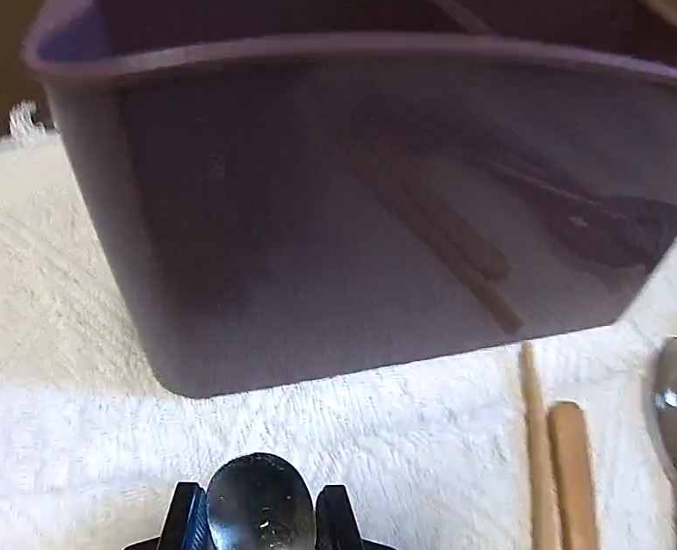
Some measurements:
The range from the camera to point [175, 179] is 11 centimetres.
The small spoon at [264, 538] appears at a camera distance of 11 centimetres.
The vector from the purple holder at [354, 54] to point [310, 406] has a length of 10 centimetres.
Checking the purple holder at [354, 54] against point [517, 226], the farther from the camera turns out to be point [517, 226].
